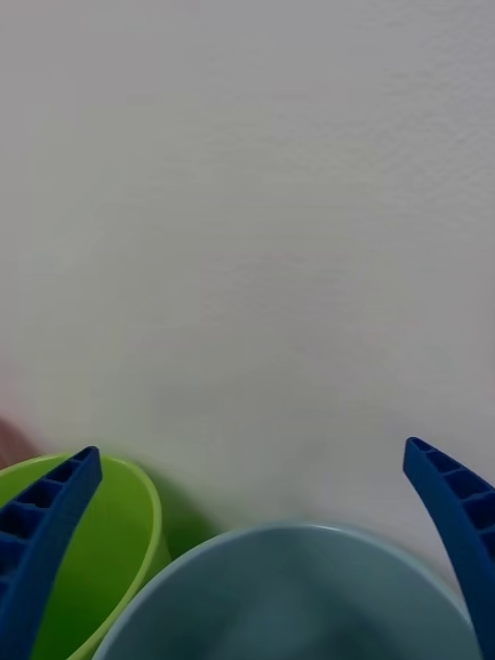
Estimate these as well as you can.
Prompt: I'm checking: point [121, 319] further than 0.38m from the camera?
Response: No.

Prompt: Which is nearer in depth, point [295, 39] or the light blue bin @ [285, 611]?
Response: Point [295, 39].

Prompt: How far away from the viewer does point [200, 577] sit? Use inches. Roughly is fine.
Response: 9in.

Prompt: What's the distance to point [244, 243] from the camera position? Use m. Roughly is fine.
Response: 0.20m.

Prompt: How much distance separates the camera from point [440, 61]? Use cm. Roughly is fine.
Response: 13cm.

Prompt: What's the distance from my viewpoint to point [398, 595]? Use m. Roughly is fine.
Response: 0.21m.

